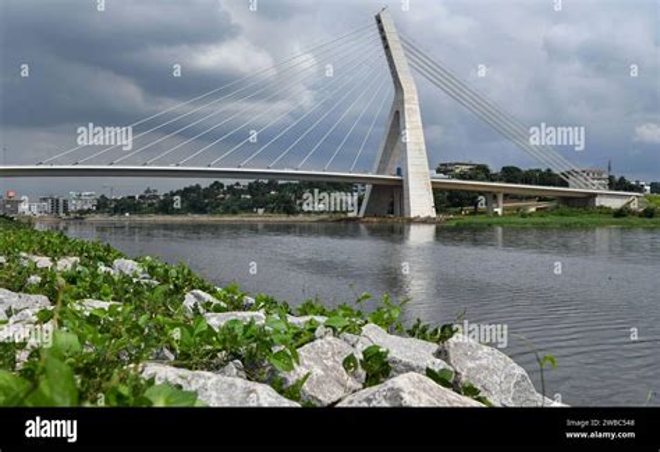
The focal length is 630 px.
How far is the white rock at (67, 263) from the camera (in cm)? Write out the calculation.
Edge pixels: (55, 262), (79, 262)
True span ~ 30.1 cm
Apparent span = 79 - 55 = 24 px
Depth = focal length * true span / apparent span = 630 * 30.1 / 24 = 790.1 cm
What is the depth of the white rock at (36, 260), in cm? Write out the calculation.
Edge pixels: (22, 258), (53, 262)
True span ~ 38.1 cm
Apparent span = sqrt((53 - 22)**2 + (262 - 258)**2) = 31 px
Depth = focal length * true span / apparent span = 630 * 38.1 / 31 = 774.3 cm
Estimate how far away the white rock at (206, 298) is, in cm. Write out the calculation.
Edge pixels: (182, 305), (225, 304)
True span ~ 38.4 cm
Apparent span = sqrt((225 - 182)**2 + (305 - 304)**2) = 43 px
Depth = focal length * true span / apparent span = 630 * 38.4 / 43 = 562.6 cm
